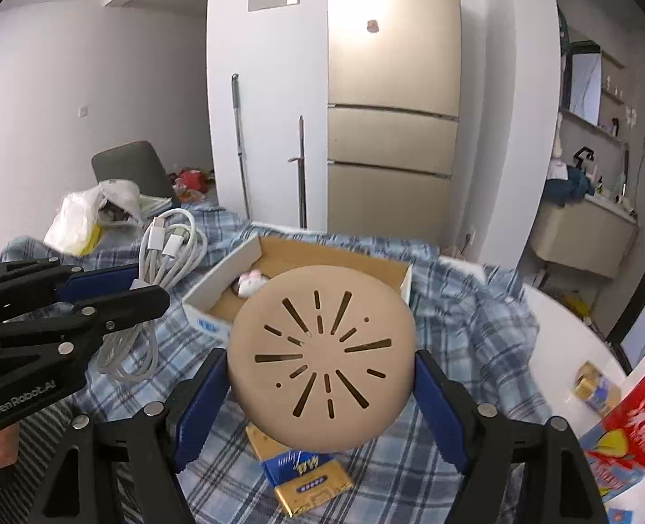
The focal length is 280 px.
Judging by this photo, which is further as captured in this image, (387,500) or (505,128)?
(505,128)

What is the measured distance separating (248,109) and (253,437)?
1.798m

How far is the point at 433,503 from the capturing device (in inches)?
5.88

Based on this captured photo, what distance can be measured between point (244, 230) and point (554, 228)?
4.624 feet

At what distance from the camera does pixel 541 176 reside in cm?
94.3

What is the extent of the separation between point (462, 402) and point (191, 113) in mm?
3722

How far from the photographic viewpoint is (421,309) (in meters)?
0.356

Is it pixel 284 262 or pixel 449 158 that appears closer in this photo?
pixel 284 262

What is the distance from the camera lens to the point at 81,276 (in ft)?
0.357

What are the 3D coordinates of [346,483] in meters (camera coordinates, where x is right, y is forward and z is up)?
(0.019, 0.159, -0.163)

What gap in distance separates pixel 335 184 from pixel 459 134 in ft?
2.819

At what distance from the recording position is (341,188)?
118.5 cm

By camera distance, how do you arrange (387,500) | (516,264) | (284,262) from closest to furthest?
(387,500), (284,262), (516,264)

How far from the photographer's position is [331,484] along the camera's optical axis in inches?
6.26

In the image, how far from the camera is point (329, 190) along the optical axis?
3.954 ft

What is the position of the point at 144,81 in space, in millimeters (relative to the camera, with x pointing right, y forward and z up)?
(-1846, 2036, 1941)

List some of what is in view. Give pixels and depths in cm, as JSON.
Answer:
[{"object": "packet", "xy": [307, 479], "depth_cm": 16.3}]

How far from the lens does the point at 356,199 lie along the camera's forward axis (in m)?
1.193
